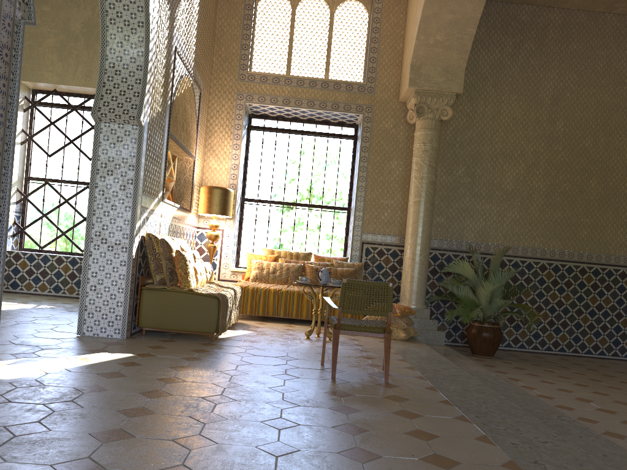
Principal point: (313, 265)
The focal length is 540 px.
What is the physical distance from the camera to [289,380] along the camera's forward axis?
20.3ft

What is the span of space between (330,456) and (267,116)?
11281 mm

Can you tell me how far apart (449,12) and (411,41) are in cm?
109

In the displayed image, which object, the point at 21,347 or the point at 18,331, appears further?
the point at 18,331

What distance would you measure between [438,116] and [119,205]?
7434 mm

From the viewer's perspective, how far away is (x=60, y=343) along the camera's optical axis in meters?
7.20

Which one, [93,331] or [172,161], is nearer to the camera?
[93,331]

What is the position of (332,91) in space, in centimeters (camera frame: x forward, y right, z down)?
(1291, 46, -414)

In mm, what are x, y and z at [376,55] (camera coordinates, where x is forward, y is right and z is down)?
(12927, 1511, -5007)

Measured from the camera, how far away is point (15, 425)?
13.0ft

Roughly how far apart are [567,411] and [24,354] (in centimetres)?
703

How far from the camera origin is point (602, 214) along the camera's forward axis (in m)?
13.1

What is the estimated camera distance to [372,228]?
1298 centimetres

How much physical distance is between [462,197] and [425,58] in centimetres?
335

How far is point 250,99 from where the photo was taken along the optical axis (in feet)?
42.2

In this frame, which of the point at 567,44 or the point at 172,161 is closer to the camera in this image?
the point at 172,161

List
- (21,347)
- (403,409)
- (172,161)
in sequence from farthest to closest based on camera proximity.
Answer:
(172,161) > (21,347) > (403,409)

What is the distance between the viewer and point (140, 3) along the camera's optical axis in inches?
299

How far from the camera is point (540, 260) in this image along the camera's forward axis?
13.1 m

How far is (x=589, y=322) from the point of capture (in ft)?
43.2

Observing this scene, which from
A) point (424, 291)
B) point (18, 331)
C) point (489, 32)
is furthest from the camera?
point (489, 32)

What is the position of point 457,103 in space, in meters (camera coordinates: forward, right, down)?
(13.01, 3.46, -3.88)

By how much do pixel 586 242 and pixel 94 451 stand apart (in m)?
12.6
